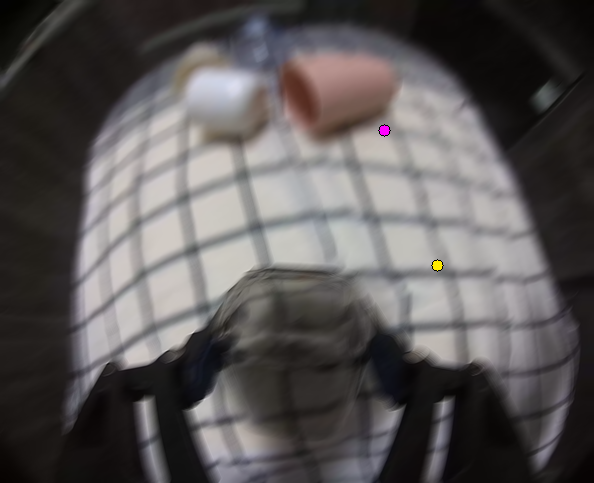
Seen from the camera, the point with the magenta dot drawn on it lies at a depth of 0.209 meters.
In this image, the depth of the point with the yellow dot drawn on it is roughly 0.176 meters.
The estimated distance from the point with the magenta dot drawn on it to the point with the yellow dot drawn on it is 0.151 meters.
